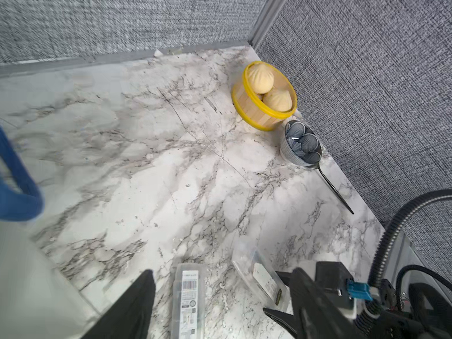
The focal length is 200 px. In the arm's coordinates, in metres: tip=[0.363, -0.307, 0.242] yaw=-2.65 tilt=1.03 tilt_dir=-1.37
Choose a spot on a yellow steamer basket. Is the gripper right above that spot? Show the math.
Yellow steamer basket: at (264, 118)
Where the gripper would land: (149, 279)
Gap right in the picture ≈ 0.209 m
Gap up in the picture ≈ 0.320 m
Picture right, in the arm's axes = (cos(yaw), sin(yaw)) = (cos(-2.65), sin(-2.65)) = (-0.882, -0.472)
Picture up, in the arm's axes = (-sin(yaw), cos(yaw)) = (0.472, -0.882)
Move = gap right × picture right + gap up × picture up = 0.209 × (-0.882, -0.472) + 0.320 × (0.472, -0.882) = (-0.033, -0.381) m
Goal = tip + move = (0.363, -0.307) + (-0.033, -0.381) = (0.330, -0.688) m
Distance to move = √((-0.033)² + (-0.381)²) = 0.382 m
Lined up (within 0.02 m)? 0.382 ≥ 0.02, so no
